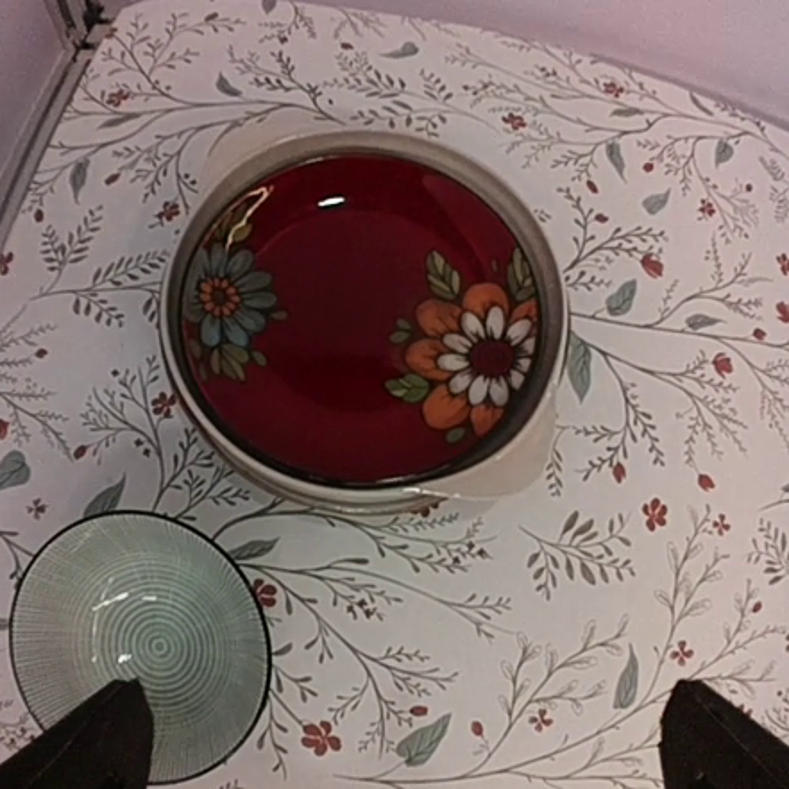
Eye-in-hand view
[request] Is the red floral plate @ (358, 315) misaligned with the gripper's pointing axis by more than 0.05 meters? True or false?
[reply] false
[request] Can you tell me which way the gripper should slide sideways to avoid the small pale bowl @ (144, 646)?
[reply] right
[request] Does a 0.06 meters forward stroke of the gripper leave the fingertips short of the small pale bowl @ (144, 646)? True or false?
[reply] true
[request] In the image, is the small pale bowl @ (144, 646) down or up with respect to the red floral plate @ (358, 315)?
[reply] down
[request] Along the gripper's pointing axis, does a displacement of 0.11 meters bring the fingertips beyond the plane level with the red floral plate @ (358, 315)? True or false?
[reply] false
